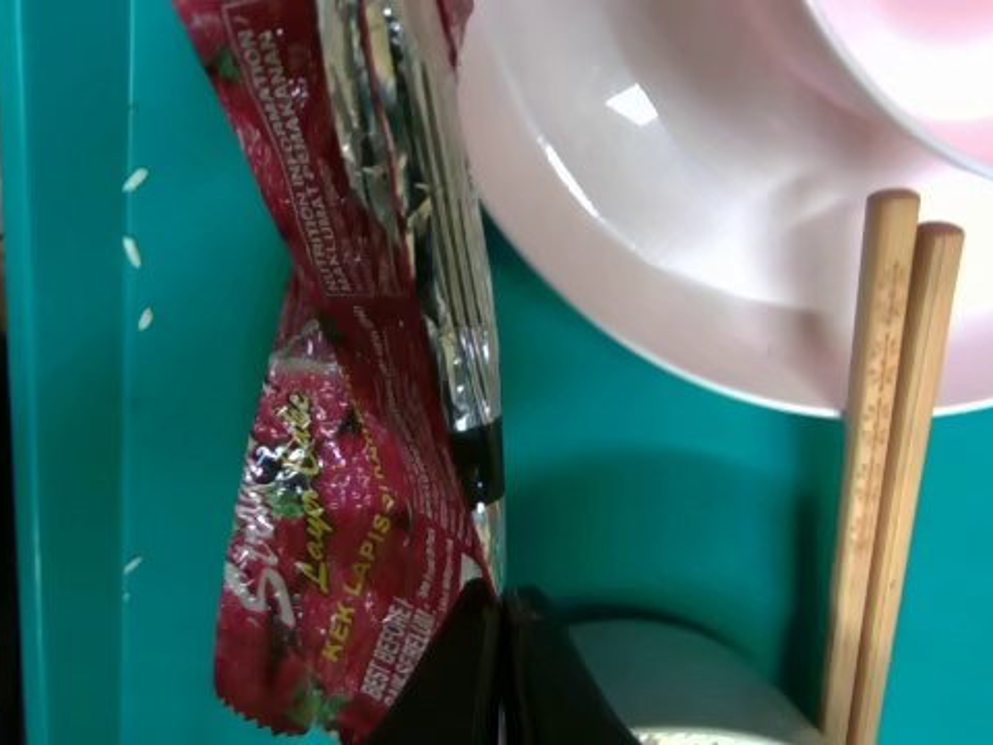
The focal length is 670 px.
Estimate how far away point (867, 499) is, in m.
0.13
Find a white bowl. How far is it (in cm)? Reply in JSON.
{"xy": [679, 174], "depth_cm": 12.9}
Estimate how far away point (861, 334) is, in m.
0.12
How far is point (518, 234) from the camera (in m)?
0.12
